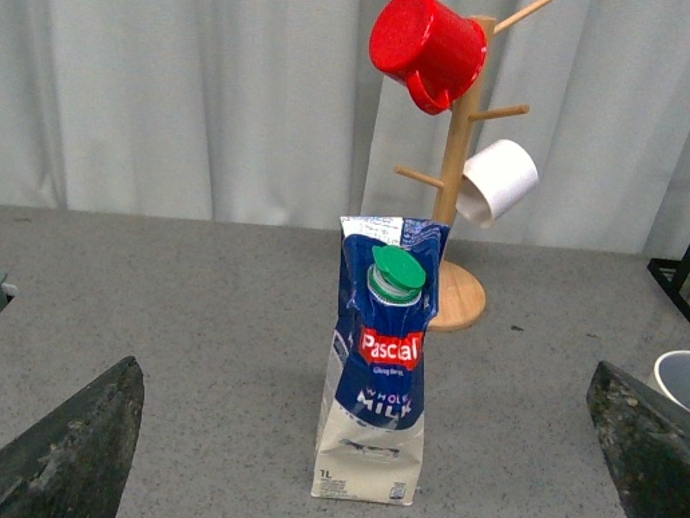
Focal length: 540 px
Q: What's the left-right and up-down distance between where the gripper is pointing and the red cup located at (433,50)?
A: right: 84 mm / up: 18 mm
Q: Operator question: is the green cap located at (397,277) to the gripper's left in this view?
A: no
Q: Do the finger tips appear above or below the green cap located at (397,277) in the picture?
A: below
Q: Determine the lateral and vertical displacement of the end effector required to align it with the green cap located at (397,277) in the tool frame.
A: right: 37 mm / down: 73 mm
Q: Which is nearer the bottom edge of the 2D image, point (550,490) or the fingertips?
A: point (550,490)
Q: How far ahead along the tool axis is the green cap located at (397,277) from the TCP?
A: 171 mm
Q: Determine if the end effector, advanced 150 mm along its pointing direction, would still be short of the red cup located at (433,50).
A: yes
